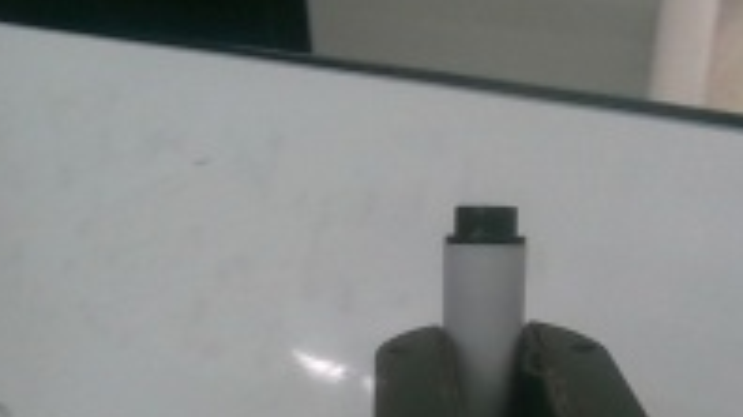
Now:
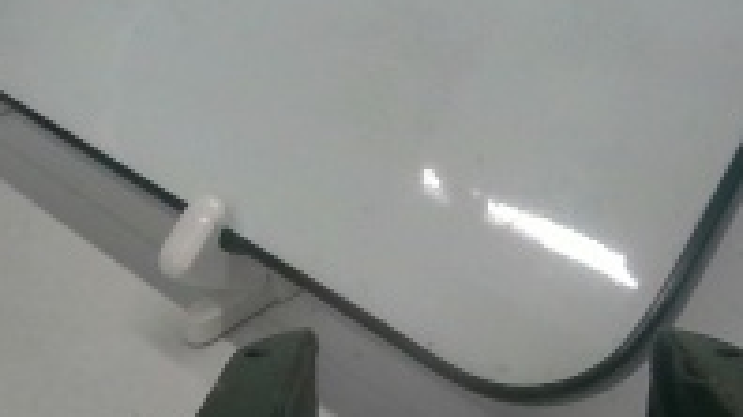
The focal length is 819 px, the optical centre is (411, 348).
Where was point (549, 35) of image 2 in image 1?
out of view
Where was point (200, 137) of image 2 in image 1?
out of view
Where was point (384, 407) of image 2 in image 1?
out of view
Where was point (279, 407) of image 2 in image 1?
on the gripper
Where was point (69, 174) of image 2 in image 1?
out of view
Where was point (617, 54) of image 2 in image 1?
out of view
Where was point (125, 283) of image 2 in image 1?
out of view
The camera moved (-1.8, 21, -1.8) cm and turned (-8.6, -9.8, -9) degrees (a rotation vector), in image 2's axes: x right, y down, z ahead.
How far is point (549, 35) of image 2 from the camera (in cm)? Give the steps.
In image 1: out of view, so can't triangulate
Estimated depth ≈ 17.7 cm
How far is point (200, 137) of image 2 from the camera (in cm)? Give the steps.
In image 1: out of view, so can't triangulate
Estimated depth ≈ 21.8 cm
